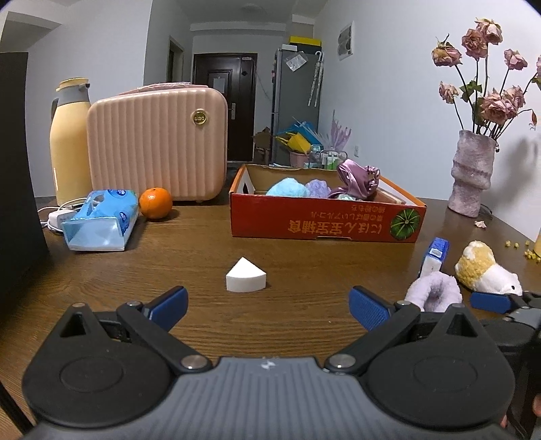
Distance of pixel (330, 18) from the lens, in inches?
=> Close to 83.6 inches.
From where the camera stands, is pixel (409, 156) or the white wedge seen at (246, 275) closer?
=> The white wedge seen at (246, 275), I think.
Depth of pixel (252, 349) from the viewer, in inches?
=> The depth is 8.0 inches.
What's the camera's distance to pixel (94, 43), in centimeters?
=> Pixel (94, 43) sits about 176.0 centimeters away.
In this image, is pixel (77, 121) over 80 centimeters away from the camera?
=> No
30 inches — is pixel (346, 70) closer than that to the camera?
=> No
